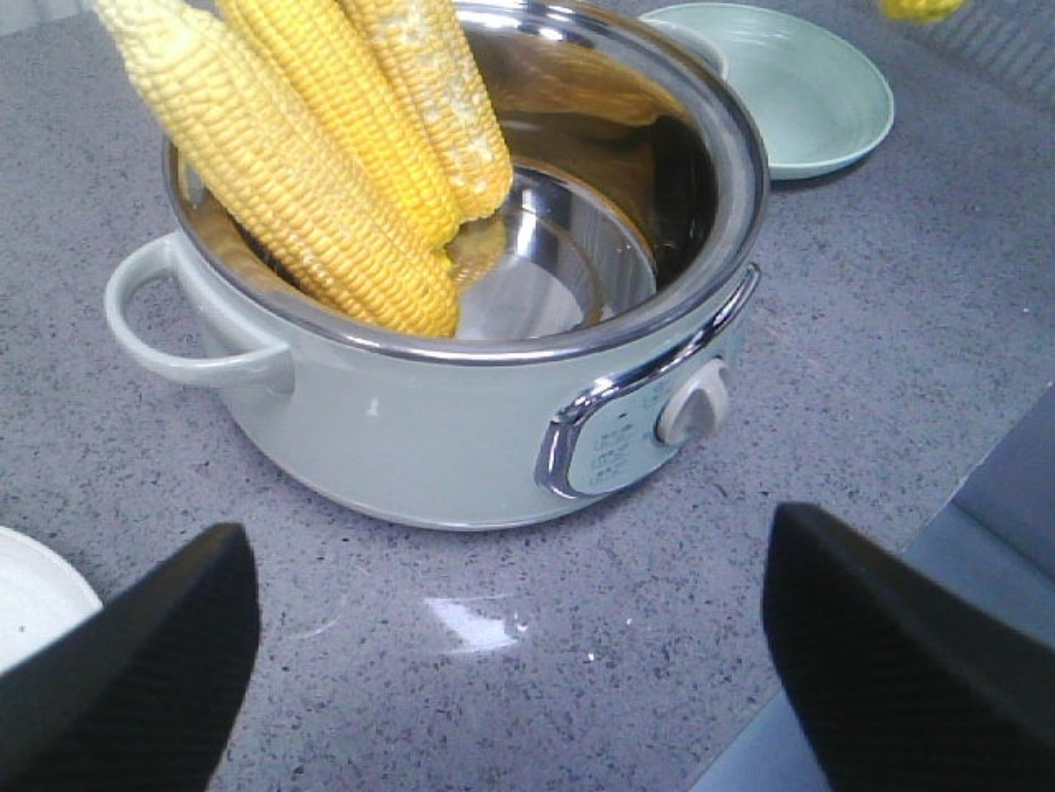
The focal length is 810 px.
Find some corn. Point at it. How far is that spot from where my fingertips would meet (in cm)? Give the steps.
Where the fingertips would meet: at (512, 564), depth ≈ 12.0 cm
Corn: at (228, 111), depth ≈ 27.6 cm
Ahead = object depth − fingertip depth = 27.6 − 12.0 = 15.6 cm
Right of the fingertips ≈ -9.5 cm
Down from the fingertips ≈ -11.4 cm
Total distance = √(ahead² + right² + down²) = √(15.6² + (-9.5)² + (-11.4)²) = 21.5 cm
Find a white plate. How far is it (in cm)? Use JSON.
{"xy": [45, 598], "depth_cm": 31.7}
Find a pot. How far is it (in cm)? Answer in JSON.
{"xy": [478, 429], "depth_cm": 28.3}
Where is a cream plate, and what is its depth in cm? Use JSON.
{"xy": [818, 99], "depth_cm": 59.2}
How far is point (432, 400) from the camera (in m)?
0.27
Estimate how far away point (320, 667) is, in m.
0.33
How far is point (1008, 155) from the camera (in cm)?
58.5
